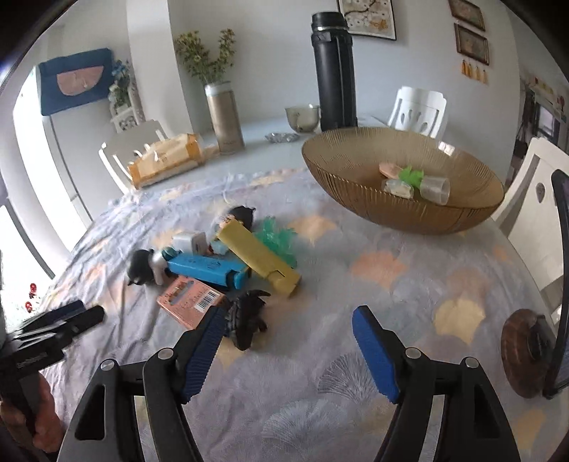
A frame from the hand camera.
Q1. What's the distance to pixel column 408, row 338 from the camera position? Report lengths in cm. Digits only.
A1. 13.6

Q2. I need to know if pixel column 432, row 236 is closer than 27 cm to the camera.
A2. yes

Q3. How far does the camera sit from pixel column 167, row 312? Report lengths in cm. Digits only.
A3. 16.7

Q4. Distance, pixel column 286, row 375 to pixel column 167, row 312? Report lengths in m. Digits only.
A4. 0.114

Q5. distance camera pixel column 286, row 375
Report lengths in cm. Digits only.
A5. 13.2

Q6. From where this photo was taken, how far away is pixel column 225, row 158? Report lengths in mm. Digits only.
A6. 484

